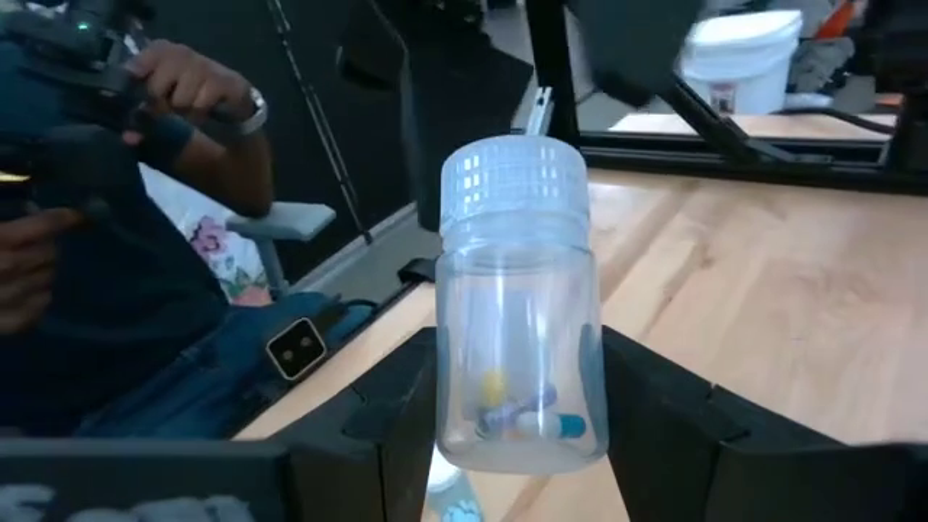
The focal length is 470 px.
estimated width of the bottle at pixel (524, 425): 1.3 in
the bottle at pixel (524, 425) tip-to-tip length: 2.6 in
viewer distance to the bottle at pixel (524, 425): 3.3 in
